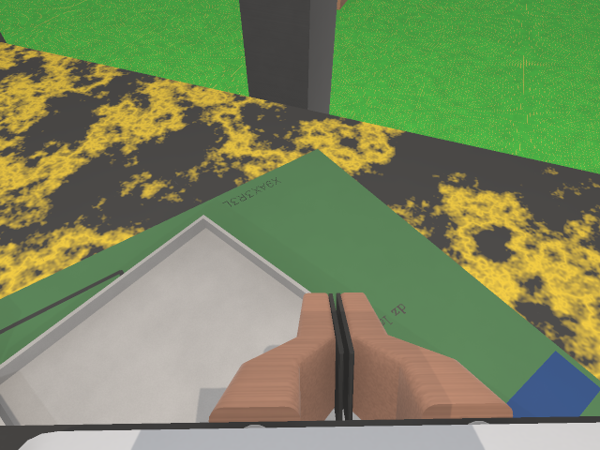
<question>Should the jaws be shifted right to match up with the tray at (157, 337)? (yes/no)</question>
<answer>No.</answer>
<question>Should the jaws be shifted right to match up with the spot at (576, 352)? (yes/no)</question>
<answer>Yes.</answer>
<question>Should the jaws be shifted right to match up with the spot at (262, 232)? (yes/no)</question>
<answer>No.</answer>
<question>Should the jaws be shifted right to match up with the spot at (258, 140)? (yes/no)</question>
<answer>No.</answer>
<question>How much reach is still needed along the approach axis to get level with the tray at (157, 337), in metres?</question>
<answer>It's 0.120 m.</answer>
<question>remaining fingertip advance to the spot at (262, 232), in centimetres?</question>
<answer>Approx. 19.9 cm.</answer>
